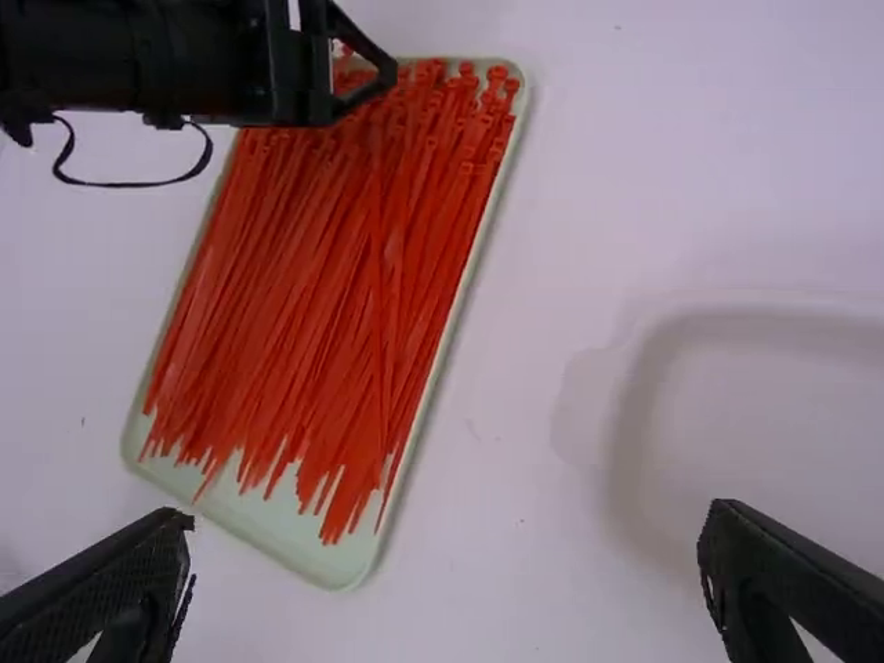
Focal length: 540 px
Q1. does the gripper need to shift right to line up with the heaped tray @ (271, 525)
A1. No

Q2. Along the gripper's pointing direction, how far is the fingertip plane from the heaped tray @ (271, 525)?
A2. Roughly 212 millimetres

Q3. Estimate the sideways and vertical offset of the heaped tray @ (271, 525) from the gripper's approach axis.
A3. 123 millimetres to the left, then 211 millimetres down

